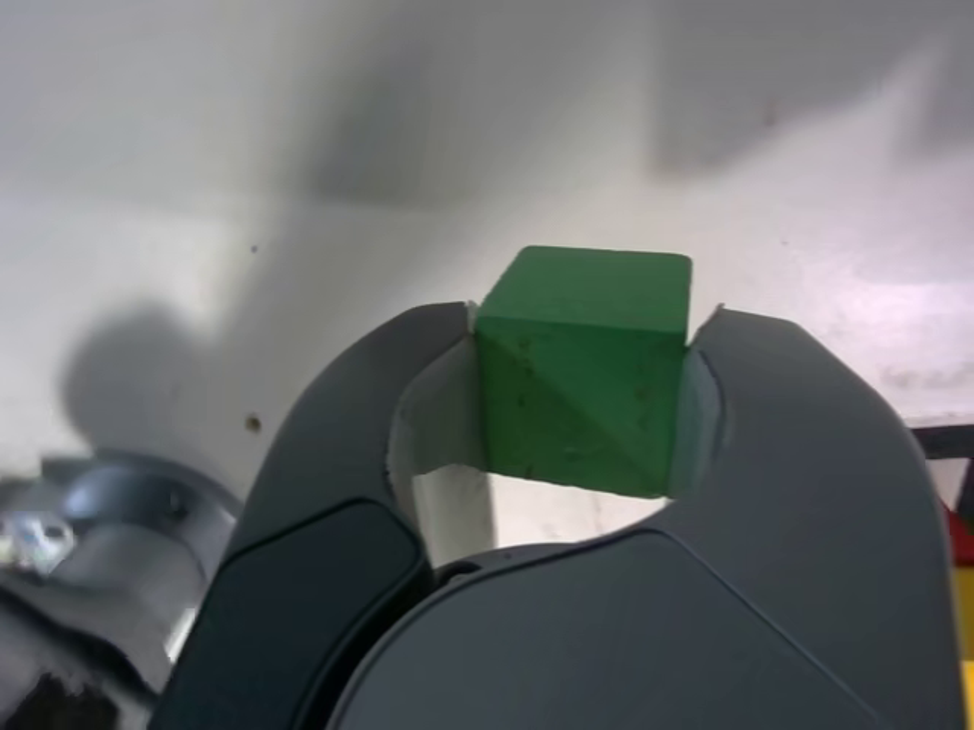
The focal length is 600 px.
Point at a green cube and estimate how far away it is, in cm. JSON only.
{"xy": [580, 326], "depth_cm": 10.0}
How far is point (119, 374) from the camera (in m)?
0.27
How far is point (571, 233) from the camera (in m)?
0.22
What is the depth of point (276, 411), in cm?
27.1
